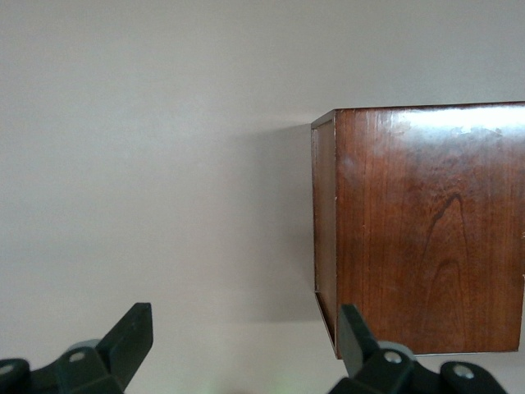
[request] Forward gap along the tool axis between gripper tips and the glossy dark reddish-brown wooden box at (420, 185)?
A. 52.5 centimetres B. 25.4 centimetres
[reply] B. 25.4 centimetres
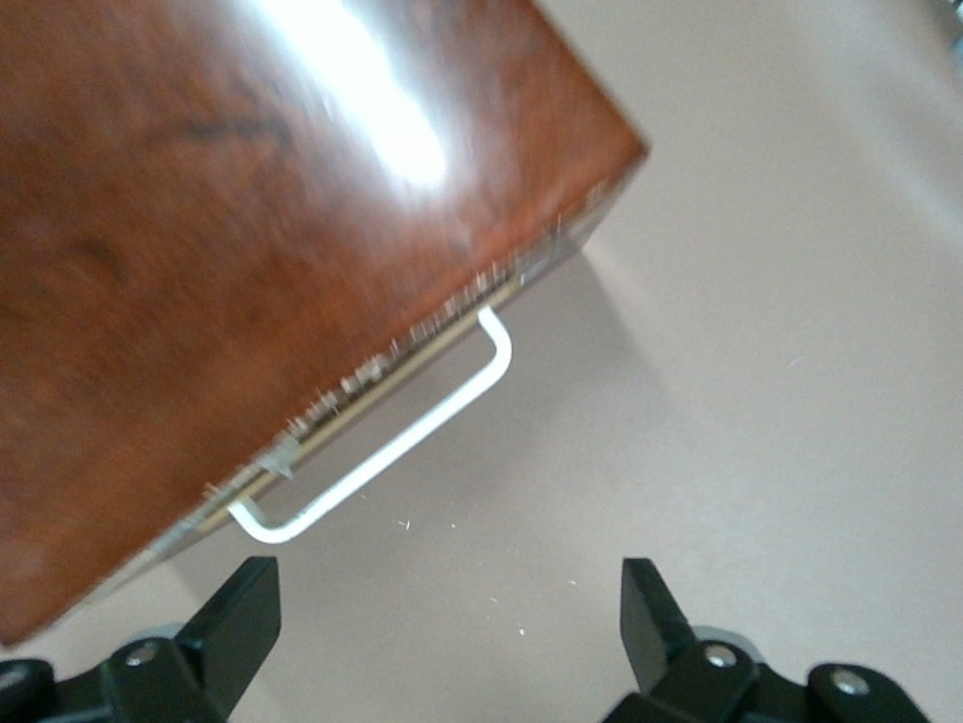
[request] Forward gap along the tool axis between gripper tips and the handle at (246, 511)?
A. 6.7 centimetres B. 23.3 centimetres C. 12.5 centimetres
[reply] C. 12.5 centimetres
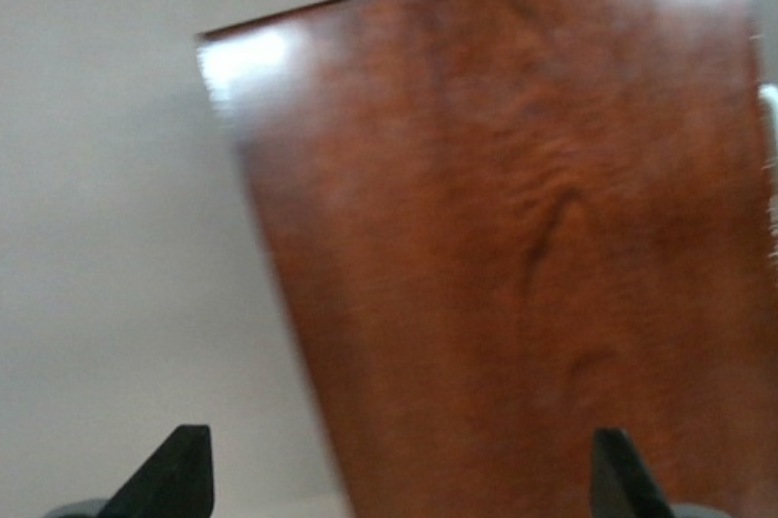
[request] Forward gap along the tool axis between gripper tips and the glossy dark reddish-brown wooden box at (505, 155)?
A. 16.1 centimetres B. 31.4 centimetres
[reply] A. 16.1 centimetres
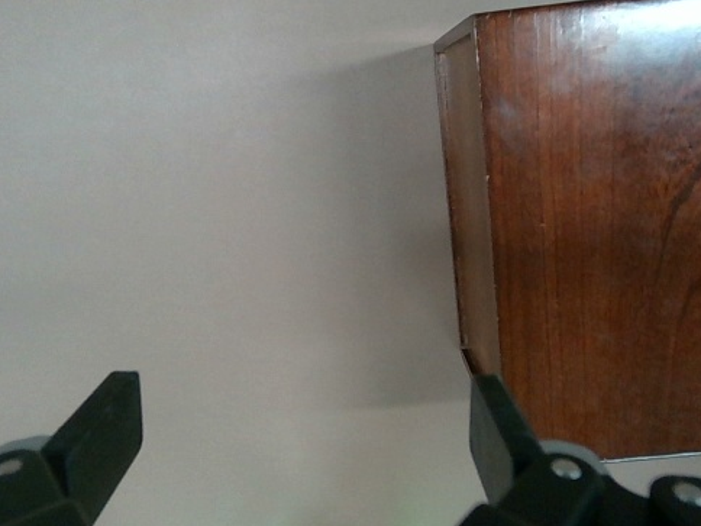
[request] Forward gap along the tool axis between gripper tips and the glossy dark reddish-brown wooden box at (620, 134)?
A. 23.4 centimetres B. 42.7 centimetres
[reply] A. 23.4 centimetres
